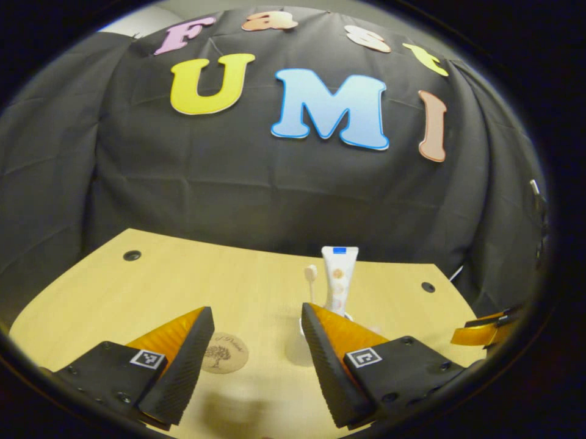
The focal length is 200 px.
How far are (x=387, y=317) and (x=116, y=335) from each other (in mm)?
617

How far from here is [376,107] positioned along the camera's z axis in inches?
21.02

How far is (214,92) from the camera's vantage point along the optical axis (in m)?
0.56

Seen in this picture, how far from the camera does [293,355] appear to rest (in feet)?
0.90

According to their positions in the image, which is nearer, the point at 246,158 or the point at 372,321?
the point at 372,321

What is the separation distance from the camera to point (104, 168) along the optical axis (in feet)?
1.96

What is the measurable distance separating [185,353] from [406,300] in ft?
1.93

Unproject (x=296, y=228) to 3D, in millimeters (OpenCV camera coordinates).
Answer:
(13, 38, 728)

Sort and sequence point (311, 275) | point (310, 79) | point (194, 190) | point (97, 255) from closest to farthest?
point (311, 275) → point (97, 255) → point (310, 79) → point (194, 190)

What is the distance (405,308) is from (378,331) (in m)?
0.14

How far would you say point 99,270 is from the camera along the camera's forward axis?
309 millimetres

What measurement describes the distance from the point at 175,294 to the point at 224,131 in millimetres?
634

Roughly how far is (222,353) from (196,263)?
318 mm

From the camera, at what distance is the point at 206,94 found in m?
0.56

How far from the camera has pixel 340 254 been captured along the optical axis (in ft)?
0.88

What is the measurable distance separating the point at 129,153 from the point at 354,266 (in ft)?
3.53

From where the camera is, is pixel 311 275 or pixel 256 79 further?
pixel 256 79

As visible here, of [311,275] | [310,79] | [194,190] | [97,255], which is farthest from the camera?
[194,190]

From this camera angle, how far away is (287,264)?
57.9 cm

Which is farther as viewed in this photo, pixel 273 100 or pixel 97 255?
pixel 273 100

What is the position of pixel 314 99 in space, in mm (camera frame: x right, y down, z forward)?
(99, -477, 556)

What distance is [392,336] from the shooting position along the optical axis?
33.2 centimetres

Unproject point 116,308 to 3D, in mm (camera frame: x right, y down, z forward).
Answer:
(-363, 224, 238)
